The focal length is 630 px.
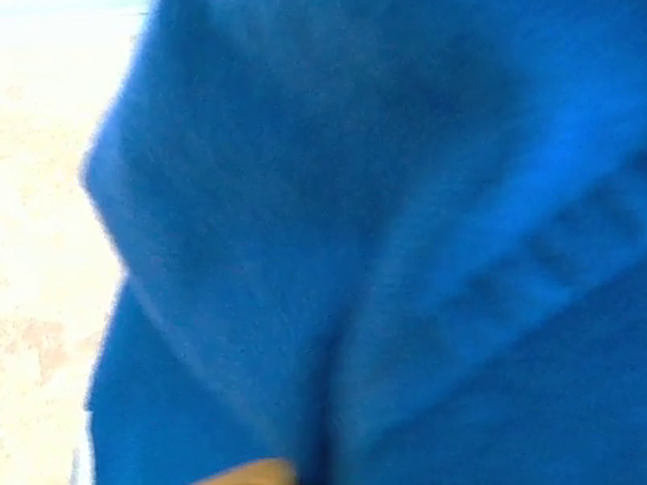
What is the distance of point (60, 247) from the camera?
34.8 cm

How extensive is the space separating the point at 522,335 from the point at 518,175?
0.053 ft

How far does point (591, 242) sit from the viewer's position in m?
0.06

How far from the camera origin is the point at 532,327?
0.06 metres

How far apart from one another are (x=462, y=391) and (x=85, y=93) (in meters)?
0.43

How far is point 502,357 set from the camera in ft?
0.20

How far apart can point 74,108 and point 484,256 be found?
1.345ft

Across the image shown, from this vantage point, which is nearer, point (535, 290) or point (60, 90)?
point (535, 290)

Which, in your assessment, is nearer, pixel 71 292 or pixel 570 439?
pixel 570 439

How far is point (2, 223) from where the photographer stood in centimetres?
34.4

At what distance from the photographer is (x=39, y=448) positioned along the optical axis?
27.8 cm

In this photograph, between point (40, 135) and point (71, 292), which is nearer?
point (71, 292)

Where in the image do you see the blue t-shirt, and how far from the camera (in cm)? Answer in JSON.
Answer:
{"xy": [530, 194], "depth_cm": 6.4}

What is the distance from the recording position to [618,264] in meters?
0.06

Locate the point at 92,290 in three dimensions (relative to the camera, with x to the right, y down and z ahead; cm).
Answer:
(-12.6, 2.6, 33.8)

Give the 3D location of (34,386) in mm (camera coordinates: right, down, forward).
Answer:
(-139, 69, 295)

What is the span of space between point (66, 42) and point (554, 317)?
1.563 feet

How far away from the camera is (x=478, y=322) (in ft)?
0.21
